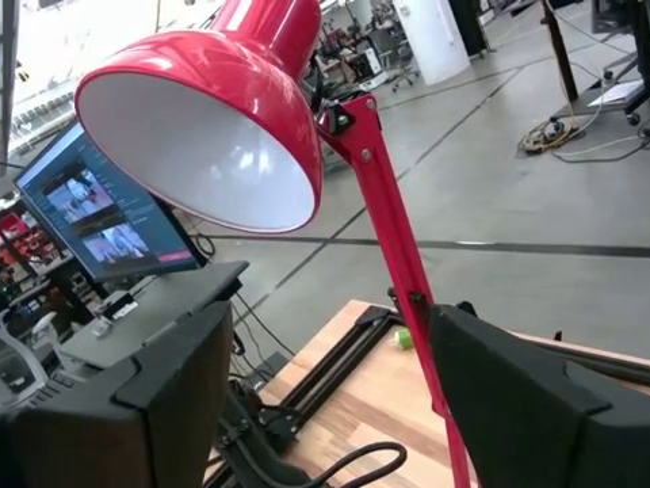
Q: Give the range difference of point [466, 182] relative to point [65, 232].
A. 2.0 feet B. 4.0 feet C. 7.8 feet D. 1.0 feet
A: C
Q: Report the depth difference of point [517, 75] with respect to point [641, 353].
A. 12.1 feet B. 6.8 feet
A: A
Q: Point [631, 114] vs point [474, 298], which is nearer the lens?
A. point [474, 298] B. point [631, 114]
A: A
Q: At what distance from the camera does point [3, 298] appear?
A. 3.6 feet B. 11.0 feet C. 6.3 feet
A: B
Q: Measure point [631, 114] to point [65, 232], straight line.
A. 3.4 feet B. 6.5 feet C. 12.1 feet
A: C
